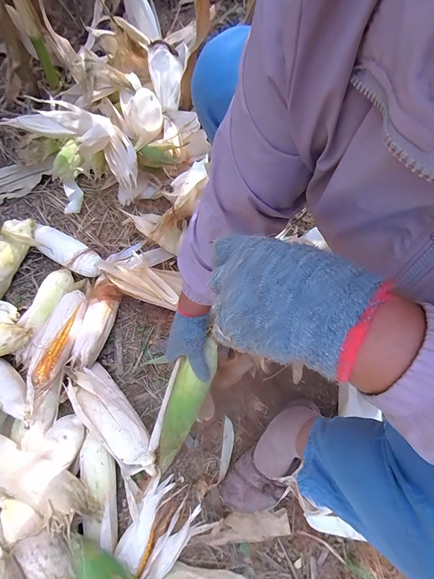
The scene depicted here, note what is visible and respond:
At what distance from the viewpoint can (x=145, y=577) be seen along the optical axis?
0.511 m

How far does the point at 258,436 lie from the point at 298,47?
2.125 ft

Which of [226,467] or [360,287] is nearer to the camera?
[360,287]

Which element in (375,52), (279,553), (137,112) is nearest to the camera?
(375,52)

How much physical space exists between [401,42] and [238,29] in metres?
0.302

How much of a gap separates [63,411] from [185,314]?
0.371 metres

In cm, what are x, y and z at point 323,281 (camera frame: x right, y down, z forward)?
(6.8, -0.5, 19.0)

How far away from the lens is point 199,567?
0.536 metres

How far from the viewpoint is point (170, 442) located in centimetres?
57.3

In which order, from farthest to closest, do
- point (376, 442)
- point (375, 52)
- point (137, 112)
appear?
point (137, 112)
point (376, 442)
point (375, 52)

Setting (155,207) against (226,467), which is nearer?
(226,467)

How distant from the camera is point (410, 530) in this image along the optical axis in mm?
219

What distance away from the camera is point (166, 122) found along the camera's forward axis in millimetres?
872

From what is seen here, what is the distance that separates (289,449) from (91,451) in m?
0.372

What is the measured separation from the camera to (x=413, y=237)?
0.198 metres

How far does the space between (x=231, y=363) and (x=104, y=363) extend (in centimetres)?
28.7

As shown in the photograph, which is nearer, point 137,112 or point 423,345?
point 423,345

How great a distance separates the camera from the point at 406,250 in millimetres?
207

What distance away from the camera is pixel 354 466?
30.0cm

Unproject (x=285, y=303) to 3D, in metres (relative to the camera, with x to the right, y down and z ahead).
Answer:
(0.045, 0.009, 0.199)

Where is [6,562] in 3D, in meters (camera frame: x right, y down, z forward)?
(-0.313, 0.406, 0.449)

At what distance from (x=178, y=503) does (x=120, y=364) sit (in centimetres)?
29.9

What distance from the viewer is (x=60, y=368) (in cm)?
60.2
